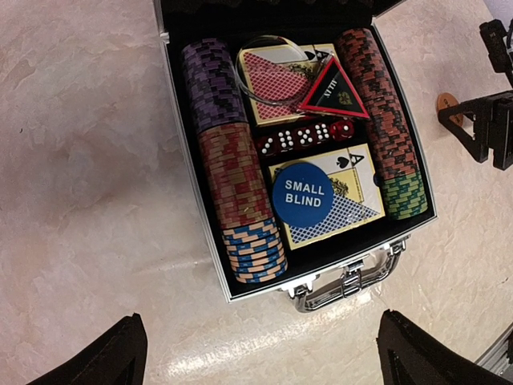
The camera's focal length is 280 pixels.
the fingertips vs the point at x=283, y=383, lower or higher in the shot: higher
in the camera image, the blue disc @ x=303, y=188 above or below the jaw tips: above
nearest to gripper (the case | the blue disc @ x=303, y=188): the blue disc
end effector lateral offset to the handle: right: 83 mm
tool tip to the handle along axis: 106 mm
